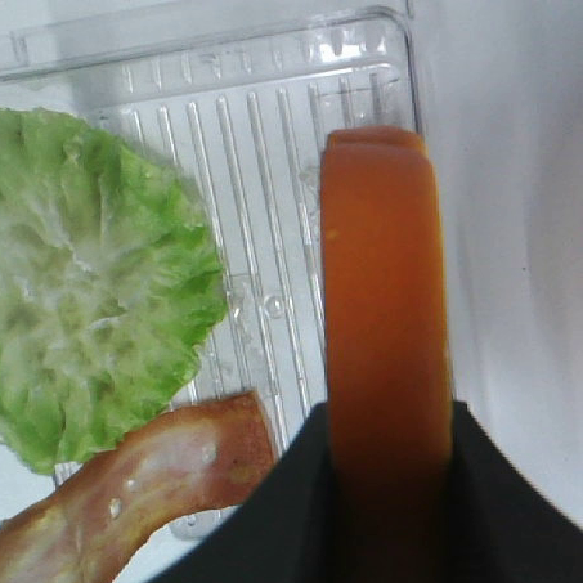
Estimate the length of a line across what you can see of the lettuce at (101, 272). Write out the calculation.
Physical size ≈ 11.0 cm
Edges: (101, 130), (101, 449)
Apparent size = 449 - 130 = 319 px
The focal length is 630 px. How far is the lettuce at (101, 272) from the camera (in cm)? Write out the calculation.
Depth = focal length × physical size / apparent size = 630 × 11.0 / 319 = 21.7 cm
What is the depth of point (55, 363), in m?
0.202
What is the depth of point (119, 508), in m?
0.229
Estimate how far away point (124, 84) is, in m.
0.229
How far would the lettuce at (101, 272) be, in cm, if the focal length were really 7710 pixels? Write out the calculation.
Depth = focal length × physical size / apparent size = 7710 × 11.0 / 319 = 265.9 cm
